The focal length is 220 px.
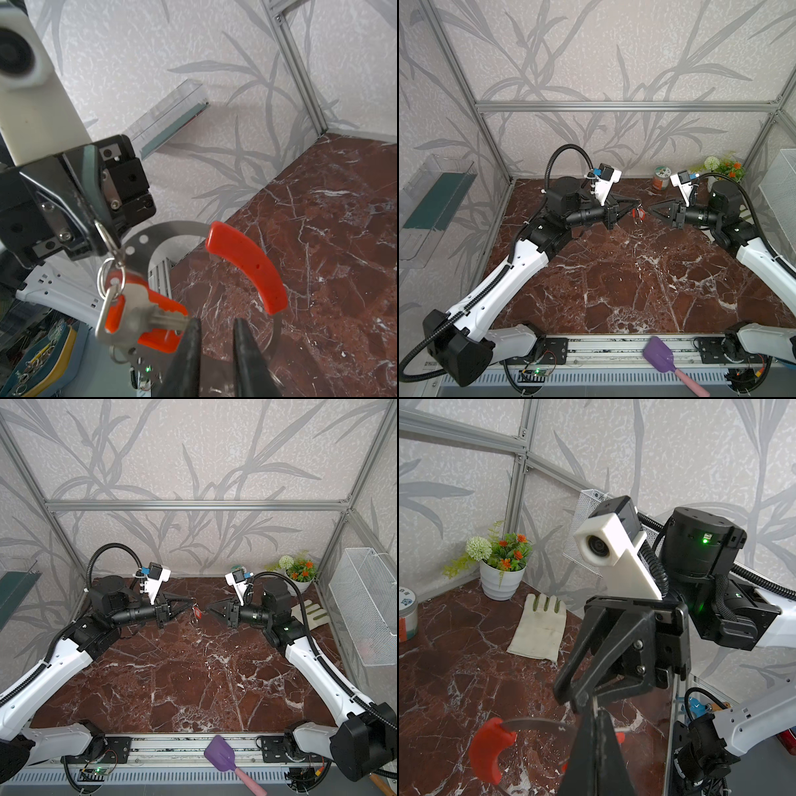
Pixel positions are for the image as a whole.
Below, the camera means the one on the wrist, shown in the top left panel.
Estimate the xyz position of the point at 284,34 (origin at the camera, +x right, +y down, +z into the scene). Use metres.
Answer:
(0.256, -0.458, 0.653)

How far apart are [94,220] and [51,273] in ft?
1.420

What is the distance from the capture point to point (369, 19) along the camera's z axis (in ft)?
1.455

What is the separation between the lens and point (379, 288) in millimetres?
348

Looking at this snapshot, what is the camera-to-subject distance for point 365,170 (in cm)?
52.5

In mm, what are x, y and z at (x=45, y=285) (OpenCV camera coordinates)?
(-283, 153, 439)

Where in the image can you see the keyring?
[120, 265]

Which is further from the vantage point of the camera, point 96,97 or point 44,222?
point 96,97

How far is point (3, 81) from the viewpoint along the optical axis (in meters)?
0.134

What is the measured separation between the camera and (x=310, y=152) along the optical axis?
71.2cm

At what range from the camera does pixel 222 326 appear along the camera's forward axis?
1.629 feet

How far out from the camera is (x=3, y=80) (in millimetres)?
133

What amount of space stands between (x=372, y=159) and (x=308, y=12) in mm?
388

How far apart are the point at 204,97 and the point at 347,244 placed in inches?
18.32

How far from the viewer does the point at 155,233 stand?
12.9 centimetres

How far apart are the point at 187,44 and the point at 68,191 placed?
0.652 m

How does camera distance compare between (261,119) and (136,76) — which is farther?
(261,119)

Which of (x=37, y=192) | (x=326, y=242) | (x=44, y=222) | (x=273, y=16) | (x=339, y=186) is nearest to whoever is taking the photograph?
(x=37, y=192)
